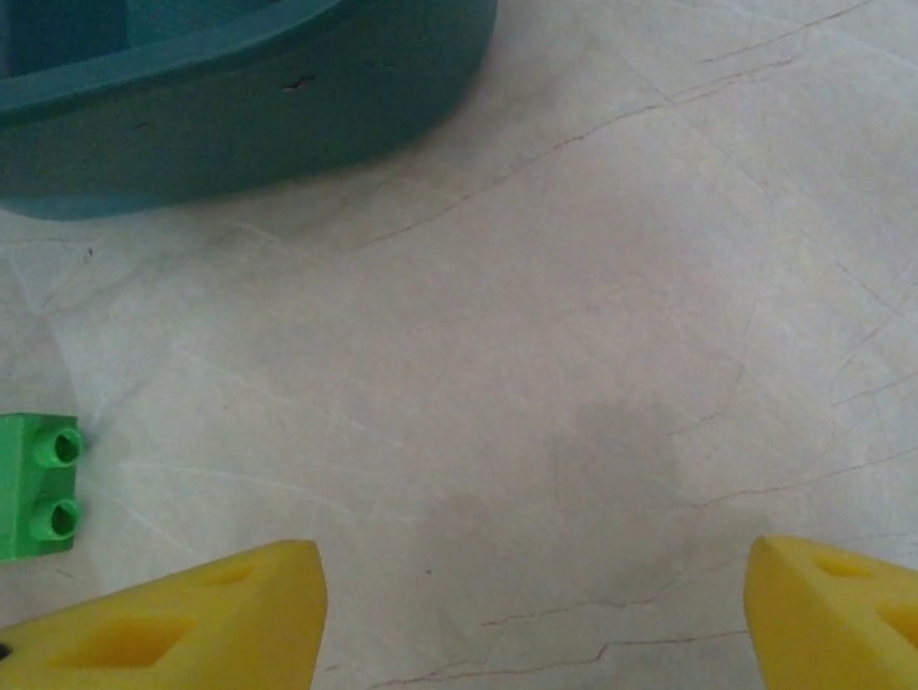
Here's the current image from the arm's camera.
the green brick horizontal side vs hand ... left
end effector advance needed to reach the green brick ... 4.5 centimeters
